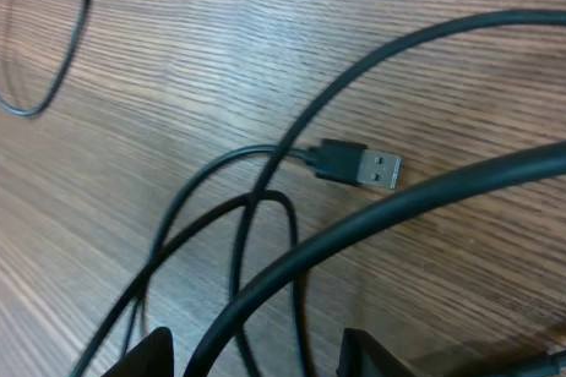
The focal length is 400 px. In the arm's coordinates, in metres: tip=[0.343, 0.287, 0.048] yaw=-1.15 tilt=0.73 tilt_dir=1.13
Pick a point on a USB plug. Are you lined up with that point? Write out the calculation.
USB plug: pixel (347, 164)
Where the gripper would land, going straight down: (345, 312)
Gap right in the image ≈ 0.004 m
Gap up in the image ≈ 0.053 m
Image right, in the arm's axes = (cos(yaw), sin(yaw)) = (cos(-1.15), sin(-1.15)) = (0.408, -0.913)
Image up, in the arm's axes = (-sin(yaw), cos(yaw)) = (0.913, 0.408)
Move = gap right · image right + gap up · image up = 0.004 · (0.408, -0.913) + 0.053 · (0.913, 0.408) = (0.050, 0.018) m
Target = tip + move = (0.343, 0.287) + (0.050, 0.018) = (0.393, 0.305) m
Distance to move = √(0.050² + 0.018²) = 0.053 m
Lined up (within 0.02 m)? 0.053 ≥ 0.02, so no
